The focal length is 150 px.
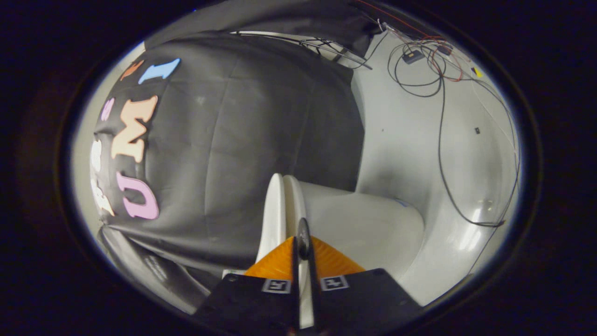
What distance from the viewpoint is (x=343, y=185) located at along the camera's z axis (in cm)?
53.8

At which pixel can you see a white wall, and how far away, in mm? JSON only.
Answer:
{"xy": [401, 140], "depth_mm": 306}

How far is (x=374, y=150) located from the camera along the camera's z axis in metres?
0.426

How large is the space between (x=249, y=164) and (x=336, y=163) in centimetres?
31.8

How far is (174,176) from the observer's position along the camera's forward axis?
46.6 cm

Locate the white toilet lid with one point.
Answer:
[295,200]

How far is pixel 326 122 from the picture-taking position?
52.1 cm

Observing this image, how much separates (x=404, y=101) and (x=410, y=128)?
91 millimetres

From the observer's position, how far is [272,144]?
52.1 centimetres

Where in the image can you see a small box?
(413, 57)

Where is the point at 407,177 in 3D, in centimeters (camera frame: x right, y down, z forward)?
(23.9, 1.4, 28.1)

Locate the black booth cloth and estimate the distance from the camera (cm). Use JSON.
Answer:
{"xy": [242, 140], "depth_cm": 49.8}

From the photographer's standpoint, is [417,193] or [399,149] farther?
[399,149]

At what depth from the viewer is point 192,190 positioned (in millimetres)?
499

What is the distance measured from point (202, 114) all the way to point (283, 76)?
358 mm

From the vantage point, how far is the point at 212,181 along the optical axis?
51.0cm

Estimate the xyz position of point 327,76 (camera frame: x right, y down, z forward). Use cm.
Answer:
(10.5, -47.1, 51.4)

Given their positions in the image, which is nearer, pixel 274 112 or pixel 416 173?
pixel 416 173

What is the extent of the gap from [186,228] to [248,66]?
2.953ft

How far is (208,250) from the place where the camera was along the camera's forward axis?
1.903ft

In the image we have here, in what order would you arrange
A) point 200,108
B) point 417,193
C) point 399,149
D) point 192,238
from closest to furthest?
point 417,193 → point 399,149 → point 200,108 → point 192,238
